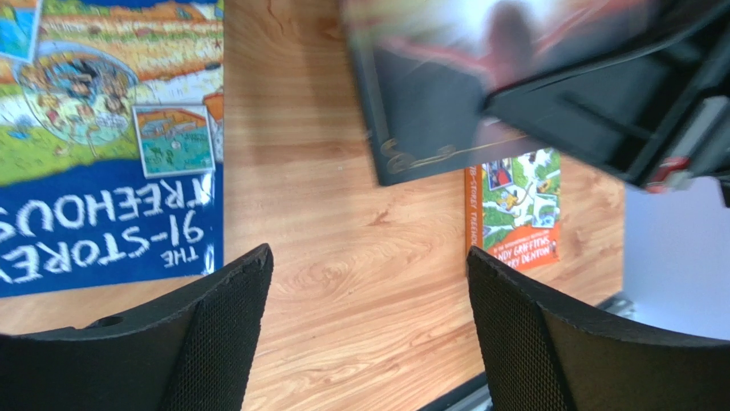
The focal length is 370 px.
[request] Horizontally speaking, is the orange Treehouse book right of the tool tip?
[reply] yes
[request] please estimate depth for the orange Treehouse book
Answer in cm. Just the number.
[reply] 39.1
